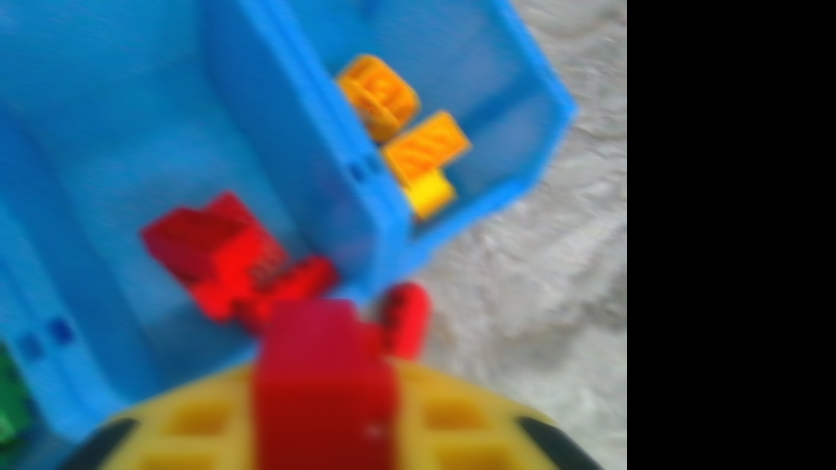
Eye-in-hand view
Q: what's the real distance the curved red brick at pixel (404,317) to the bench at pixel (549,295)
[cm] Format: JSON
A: {"value_cm": 16.6}
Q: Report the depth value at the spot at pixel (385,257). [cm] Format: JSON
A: {"value_cm": 21.0}
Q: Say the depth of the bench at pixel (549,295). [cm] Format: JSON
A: {"value_cm": 34.3}
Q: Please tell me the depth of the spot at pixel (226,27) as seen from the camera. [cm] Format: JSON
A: {"value_cm": 22.4}
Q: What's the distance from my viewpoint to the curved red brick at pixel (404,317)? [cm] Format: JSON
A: {"value_cm": 26.8}
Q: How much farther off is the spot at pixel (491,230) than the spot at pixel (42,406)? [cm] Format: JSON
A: {"value_cm": 20.3}
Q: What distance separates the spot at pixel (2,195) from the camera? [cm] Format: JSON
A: {"value_cm": 14.9}
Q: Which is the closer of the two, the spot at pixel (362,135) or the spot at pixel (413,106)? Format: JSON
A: {"value": "spot at pixel (362,135)"}
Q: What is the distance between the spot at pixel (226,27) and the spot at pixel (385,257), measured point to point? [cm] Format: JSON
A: {"value_cm": 16.2}
